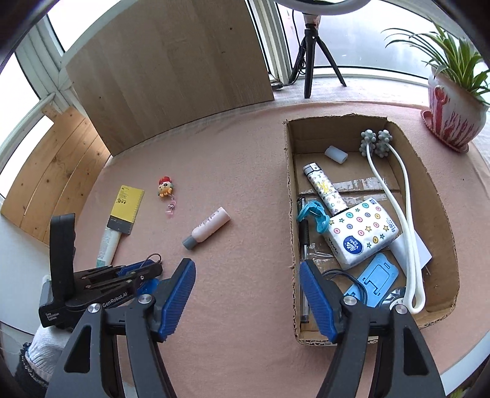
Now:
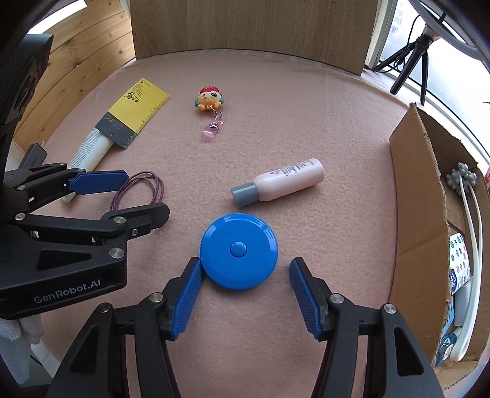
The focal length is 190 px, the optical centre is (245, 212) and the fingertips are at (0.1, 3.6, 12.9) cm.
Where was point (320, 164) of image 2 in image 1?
[223, 209]
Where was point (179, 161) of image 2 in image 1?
[159, 233]
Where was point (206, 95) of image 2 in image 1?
[161, 187]
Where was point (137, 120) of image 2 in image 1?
[130, 214]
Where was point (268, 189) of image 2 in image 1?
[198, 236]
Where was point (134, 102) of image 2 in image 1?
[124, 203]
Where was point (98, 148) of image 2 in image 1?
[113, 238]
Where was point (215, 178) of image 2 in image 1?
[178, 237]
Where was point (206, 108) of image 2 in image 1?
[164, 195]
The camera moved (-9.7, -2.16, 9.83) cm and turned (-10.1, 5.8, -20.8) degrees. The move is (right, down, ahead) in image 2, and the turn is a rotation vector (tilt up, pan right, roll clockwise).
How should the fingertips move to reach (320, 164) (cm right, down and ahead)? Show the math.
Same point in image 1: (223, 209)
Lens distortion: too large to triangulate
Estimated depth ≈ 13.0 cm
Right of the camera ≈ 5.6 cm
Down from the camera ≈ -3.5 cm
Offset = (right, down, depth) - fingertips = (5.6, -3.5, 13.0) - (0.1, 3.6, 12.9) = (5.5, -7.1, 0.1) cm
Between the fingers? no
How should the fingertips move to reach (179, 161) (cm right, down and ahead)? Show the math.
Same point in image 1: (159, 233)
Lens distortion: too large to triangulate
Estimated depth ≈ 15.7 cm
Right of the camera ≈ -5.9 cm
Down from the camera ≈ -4.5 cm
Offset = (right, down, depth) - fingertips = (-5.9, -4.5, 15.7) - (0.1, 3.6, 12.9) = (-6.0, -8.1, 2.8) cm
Between the fingers? no
